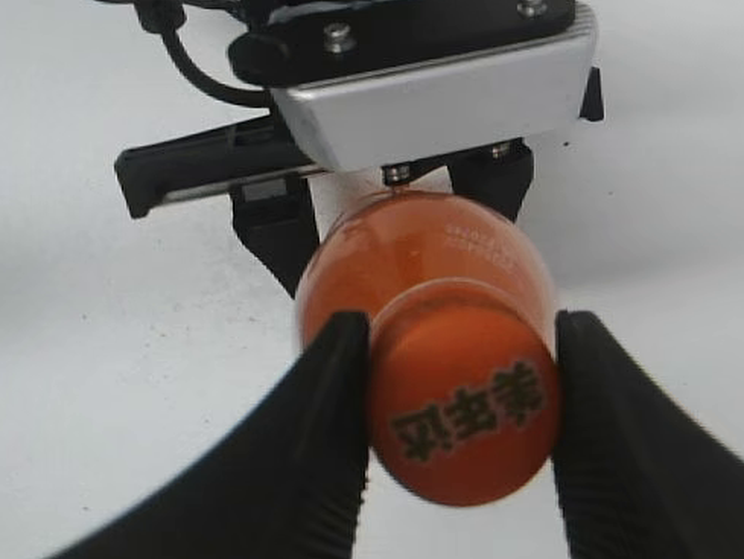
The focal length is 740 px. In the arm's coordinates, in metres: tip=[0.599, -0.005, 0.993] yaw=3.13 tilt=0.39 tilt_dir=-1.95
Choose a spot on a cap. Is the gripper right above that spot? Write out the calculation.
Cap: at (463, 407)
Where the gripper would land: (464, 368)
Error right in the image ≈ -0.004 m
Error up in the image ≈ 0.000 m
Image right, in the arm's axes = (cos(yaw), sin(yaw)) = (cos(3.13), sin(3.13)) = (-1.000, 0.012)
Image up, in the arm's axes = (-sin(yaw), cos(yaw)) = (-0.012, -1.000)
Move = error right * image right + error up * image up = -0.004 * (-1.000, 0.012) + 0.000 * (-0.012, -1.000) = (0.004, 0.000) m
Target = tip + move = (0.599, -0.005) + (0.004, 0.000) = (0.603, -0.005) m
Distance to move = sqrt(0.004^2 + 0.000^2) = 0.004 m
Lined up (within 0.02 m)? 0.004 < 0.02, so yes
